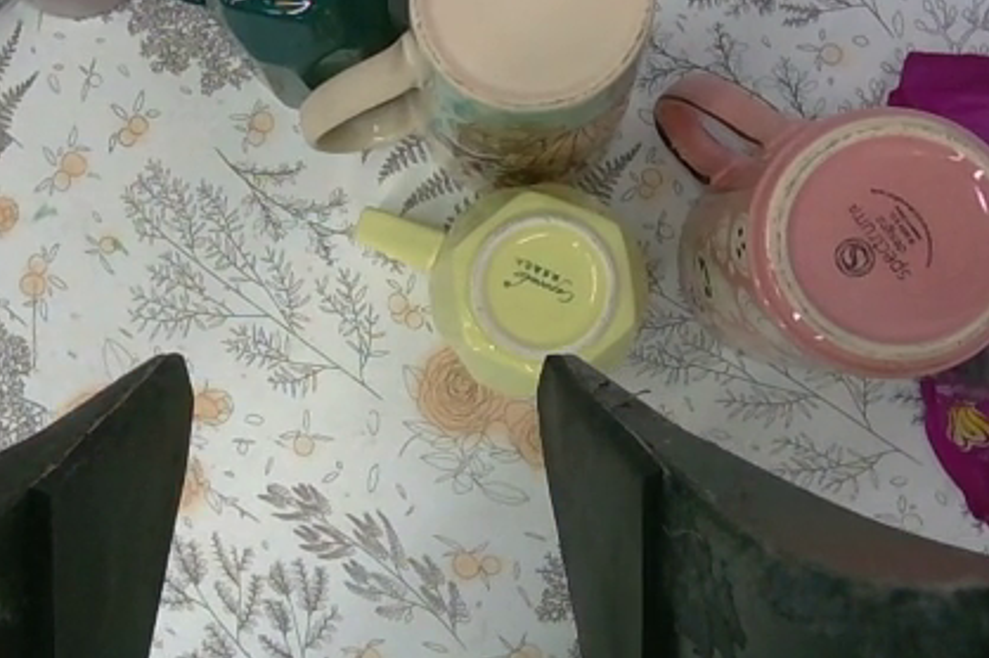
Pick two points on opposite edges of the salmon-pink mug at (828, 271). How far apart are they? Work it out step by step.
Physical size ≈ 7.9 cm
Opposite edges: (813, 362), (856, 113)
Apparent size = sqrt((856 - 813)^2 + (362 - 113)^2) = 253 px
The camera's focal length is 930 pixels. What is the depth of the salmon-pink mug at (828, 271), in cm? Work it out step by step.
Distance from the camera = focal length * physical size / apparent size = 930 * 7.9 / 253 = 29.0 cm
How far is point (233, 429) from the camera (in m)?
0.426
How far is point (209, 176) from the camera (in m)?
0.435
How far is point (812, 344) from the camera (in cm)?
28.7
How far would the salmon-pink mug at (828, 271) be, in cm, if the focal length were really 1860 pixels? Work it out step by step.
Distance from the camera = focal length * physical size / apparent size = 1860 * 7.9 / 253 = 58.1 cm
